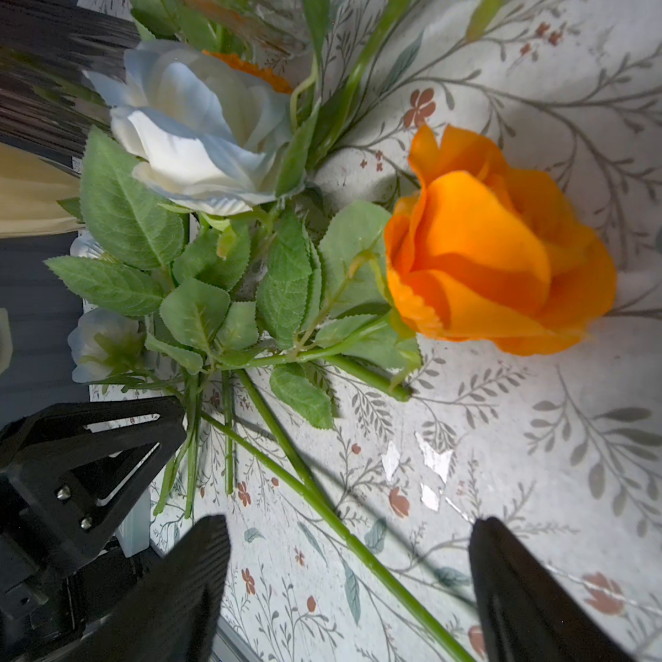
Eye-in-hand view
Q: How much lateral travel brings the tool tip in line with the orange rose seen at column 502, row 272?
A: right 0.036 m
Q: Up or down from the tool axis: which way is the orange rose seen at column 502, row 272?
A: up
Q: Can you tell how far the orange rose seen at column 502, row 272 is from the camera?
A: 0.090 m
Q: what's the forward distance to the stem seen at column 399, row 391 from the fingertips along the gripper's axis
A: 0.076 m
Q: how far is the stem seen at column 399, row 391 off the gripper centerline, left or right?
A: right 0.020 m
